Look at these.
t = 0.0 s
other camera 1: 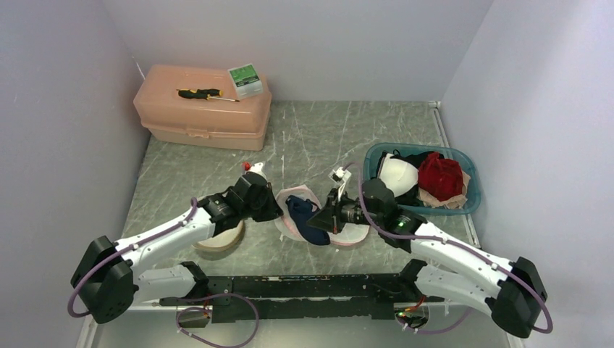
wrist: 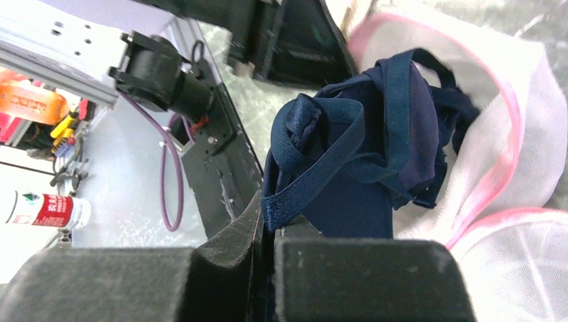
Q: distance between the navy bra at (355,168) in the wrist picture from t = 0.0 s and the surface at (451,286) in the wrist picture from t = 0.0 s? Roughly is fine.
11 cm
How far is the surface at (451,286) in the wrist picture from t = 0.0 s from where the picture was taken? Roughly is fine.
3 cm
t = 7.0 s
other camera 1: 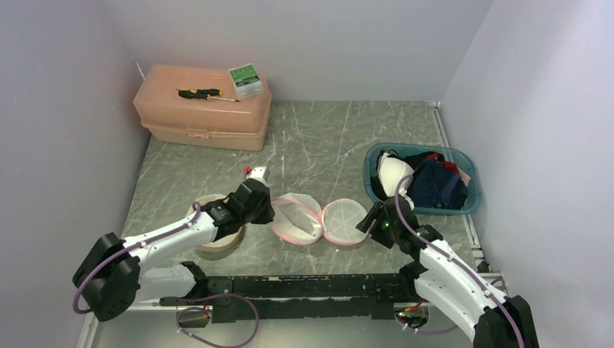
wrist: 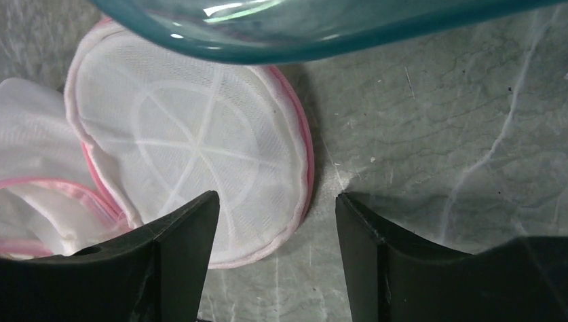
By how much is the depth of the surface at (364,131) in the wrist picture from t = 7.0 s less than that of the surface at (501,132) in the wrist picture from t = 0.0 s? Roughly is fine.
7 cm
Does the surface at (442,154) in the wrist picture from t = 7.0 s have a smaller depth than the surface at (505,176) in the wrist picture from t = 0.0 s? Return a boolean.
true
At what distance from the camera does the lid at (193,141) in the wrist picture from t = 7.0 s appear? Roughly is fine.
18 cm
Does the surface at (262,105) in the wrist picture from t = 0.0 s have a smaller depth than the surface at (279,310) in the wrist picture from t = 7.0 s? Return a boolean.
false
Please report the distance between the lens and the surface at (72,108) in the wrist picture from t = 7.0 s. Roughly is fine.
19 cm
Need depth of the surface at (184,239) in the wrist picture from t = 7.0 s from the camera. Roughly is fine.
10 cm
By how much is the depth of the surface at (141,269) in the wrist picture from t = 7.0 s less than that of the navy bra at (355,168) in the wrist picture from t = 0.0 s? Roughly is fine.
7 cm
